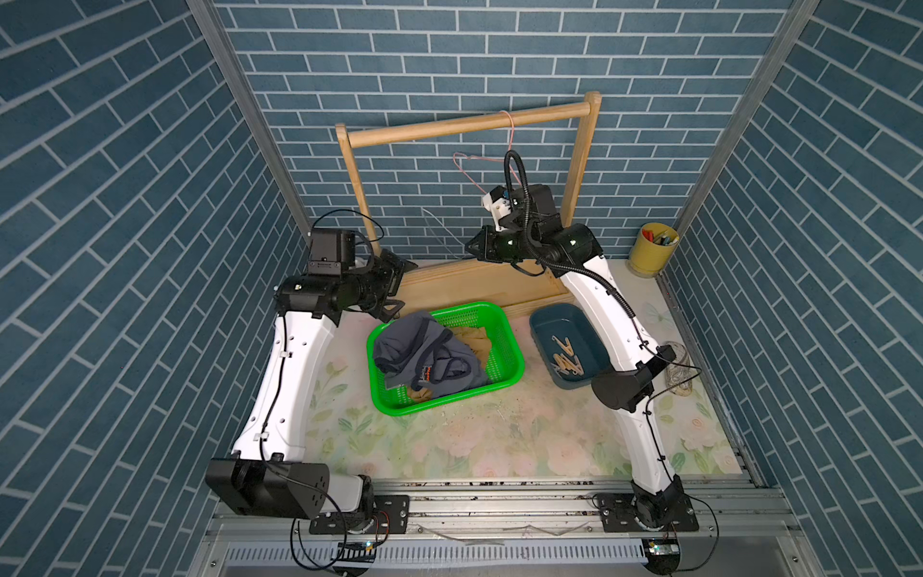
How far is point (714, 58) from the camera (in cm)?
79.4
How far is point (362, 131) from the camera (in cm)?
67.8
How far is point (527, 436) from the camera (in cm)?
86.3
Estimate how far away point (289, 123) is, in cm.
89.7
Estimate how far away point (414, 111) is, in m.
0.872
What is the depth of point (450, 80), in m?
0.822
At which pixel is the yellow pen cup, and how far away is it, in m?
(654, 245), 1.113 m
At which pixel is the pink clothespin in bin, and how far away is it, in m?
(579, 369), 0.958 m
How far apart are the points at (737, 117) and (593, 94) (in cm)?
41.2
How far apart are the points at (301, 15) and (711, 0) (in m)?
0.836
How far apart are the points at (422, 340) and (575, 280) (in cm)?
45.0
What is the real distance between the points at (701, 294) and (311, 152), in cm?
118.8
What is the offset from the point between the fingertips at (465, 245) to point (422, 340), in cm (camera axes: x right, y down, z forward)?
-10.7, 21.5, 10.7
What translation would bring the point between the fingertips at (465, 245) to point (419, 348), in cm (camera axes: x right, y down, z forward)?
-11.2, 23.1, 8.3
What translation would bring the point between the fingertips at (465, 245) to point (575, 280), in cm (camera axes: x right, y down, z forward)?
17.8, 8.1, -21.5
